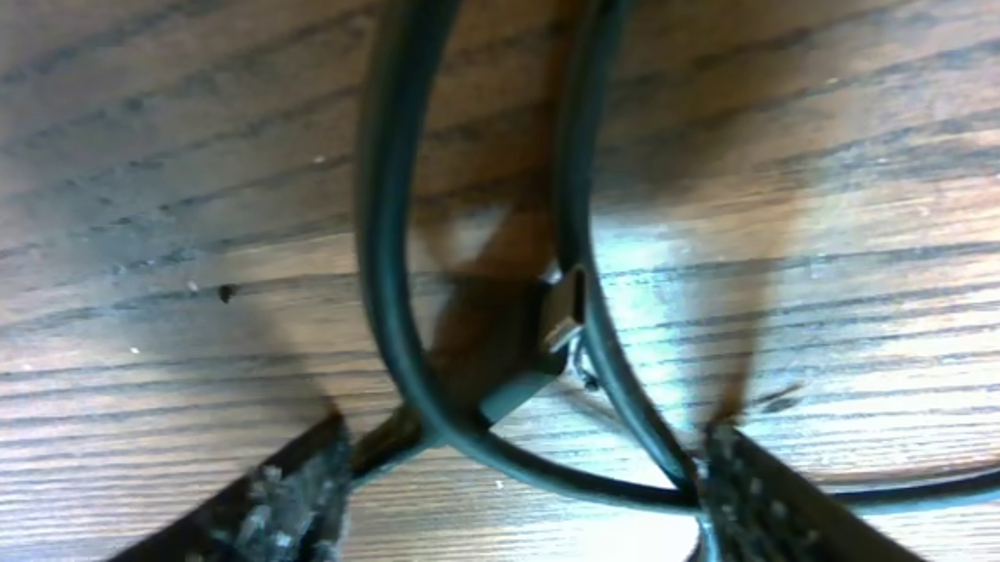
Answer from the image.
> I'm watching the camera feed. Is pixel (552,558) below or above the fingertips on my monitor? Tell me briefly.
In the image, pixel (552,558) is below the fingertips.
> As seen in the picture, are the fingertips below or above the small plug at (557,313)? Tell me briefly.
In the picture, the fingertips are below the small plug at (557,313).
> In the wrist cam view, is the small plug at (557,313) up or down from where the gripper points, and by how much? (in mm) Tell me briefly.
About 34 mm up.
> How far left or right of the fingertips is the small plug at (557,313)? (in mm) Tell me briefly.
Something like 4 mm right.
